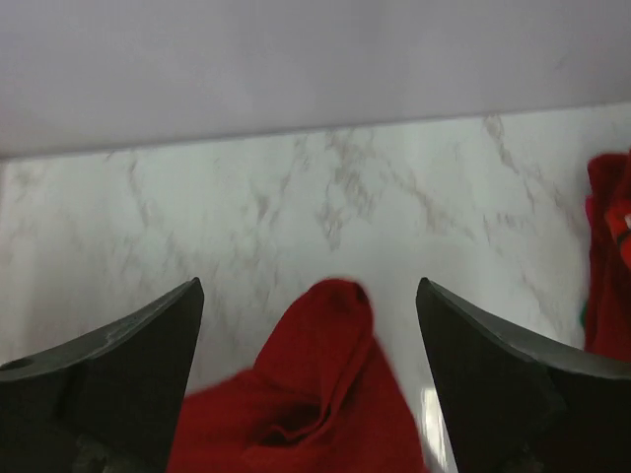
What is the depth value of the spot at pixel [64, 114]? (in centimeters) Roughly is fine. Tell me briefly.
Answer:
I'd estimate 41 cm.
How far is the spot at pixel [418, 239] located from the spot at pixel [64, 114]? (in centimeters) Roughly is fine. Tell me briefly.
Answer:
Approximately 40 cm.
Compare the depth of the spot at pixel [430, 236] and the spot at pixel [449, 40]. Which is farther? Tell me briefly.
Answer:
That would be the spot at pixel [430, 236].
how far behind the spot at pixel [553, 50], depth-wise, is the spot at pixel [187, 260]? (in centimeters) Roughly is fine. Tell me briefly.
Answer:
14 cm behind.
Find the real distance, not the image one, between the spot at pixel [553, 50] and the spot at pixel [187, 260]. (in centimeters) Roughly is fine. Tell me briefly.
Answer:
Looks like 41 cm.
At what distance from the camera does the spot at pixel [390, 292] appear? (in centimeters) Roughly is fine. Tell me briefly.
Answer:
Looks like 39 cm.
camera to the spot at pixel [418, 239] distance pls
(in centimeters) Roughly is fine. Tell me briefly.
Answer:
I'd say 40 cm.
